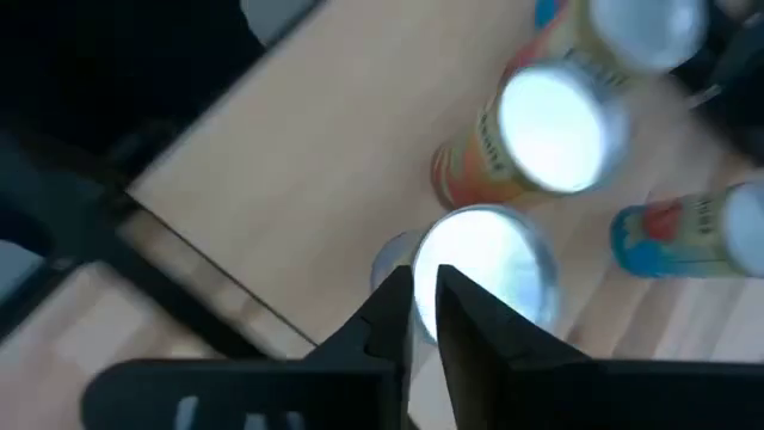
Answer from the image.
Along the approach axis only, how far from the fingertips to the can @ column 690, row 237?
15.4 cm
Does the can @ column 690, row 237 sit on the left-hand side of the gripper in this picture? Reply YES or NO.
NO
